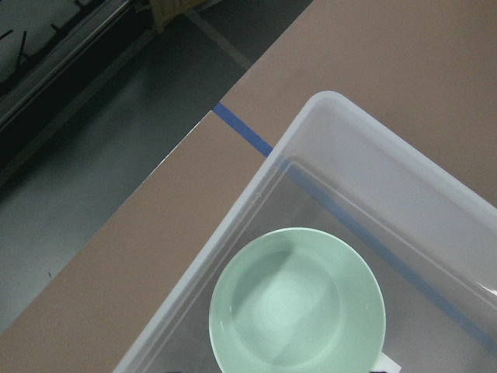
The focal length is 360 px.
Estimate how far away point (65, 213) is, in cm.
105.5
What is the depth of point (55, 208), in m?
1.054
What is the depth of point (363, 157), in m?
0.244
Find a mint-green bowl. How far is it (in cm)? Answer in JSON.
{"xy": [297, 306], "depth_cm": 28.6}
